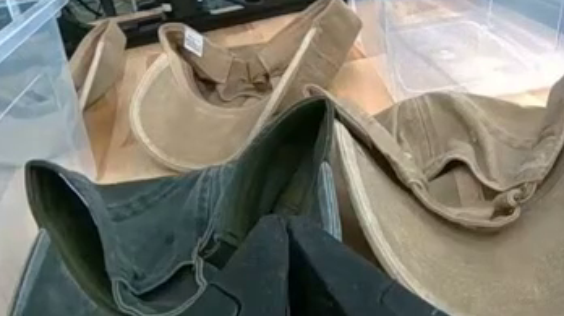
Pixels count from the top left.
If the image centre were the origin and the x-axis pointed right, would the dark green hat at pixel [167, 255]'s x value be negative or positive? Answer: negative
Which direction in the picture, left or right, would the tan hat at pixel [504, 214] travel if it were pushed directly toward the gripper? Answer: left
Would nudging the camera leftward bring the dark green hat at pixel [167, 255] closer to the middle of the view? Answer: yes
